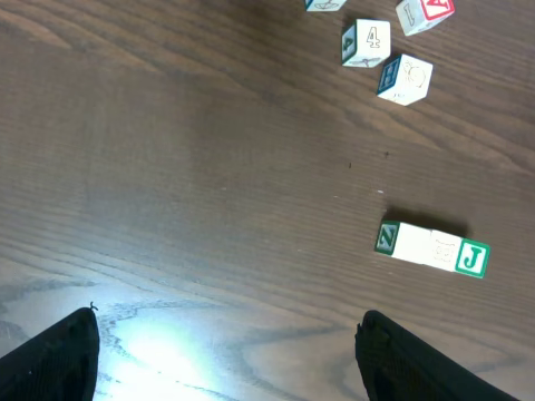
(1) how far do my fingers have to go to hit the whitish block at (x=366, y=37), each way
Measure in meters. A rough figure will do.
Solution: 0.11 m right, 0.06 m up and 0.26 m forward
